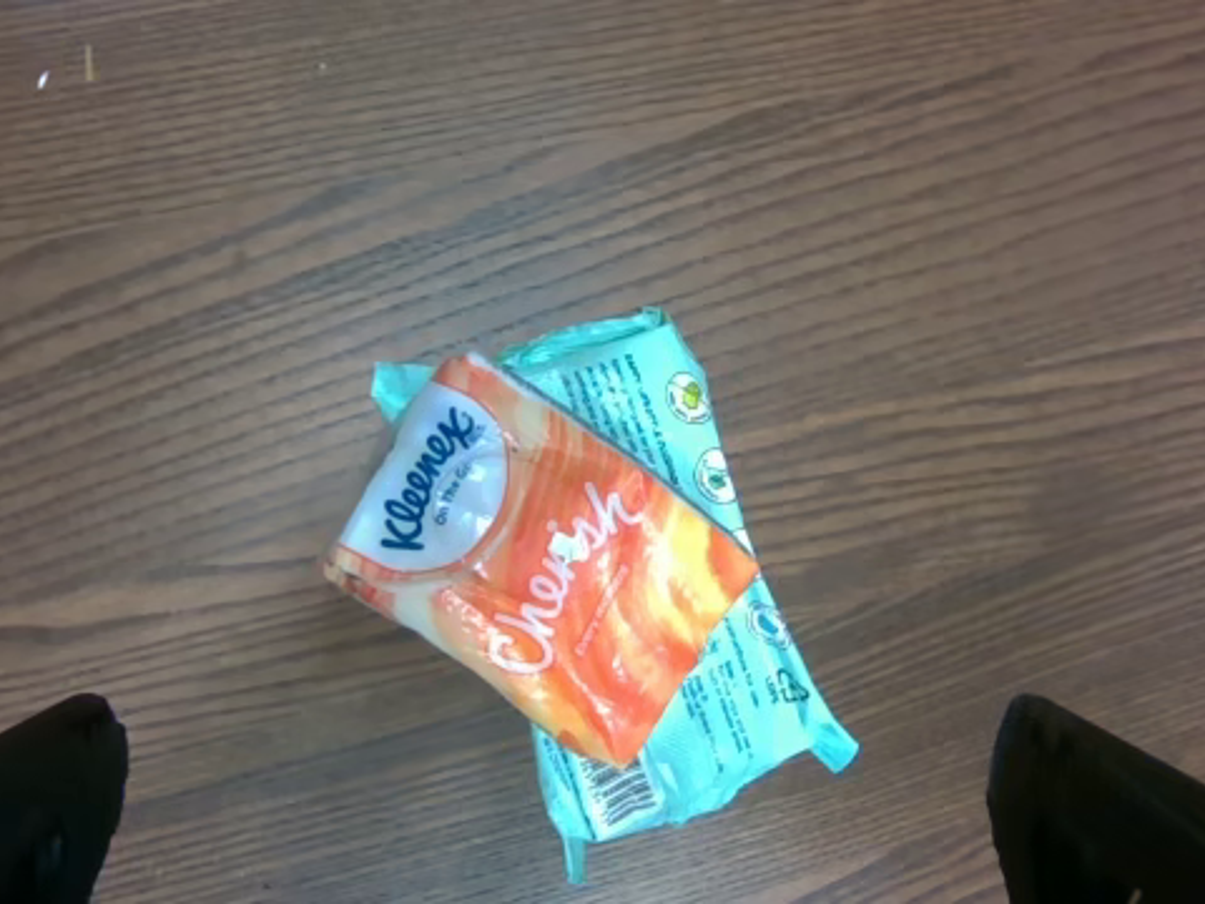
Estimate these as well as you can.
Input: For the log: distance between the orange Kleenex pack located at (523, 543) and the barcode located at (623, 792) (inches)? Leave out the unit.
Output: 2.8
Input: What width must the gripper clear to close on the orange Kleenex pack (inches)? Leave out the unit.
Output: 2.0
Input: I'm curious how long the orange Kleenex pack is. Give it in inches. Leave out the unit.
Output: 2.9
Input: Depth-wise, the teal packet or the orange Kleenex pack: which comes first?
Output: orange Kleenex pack
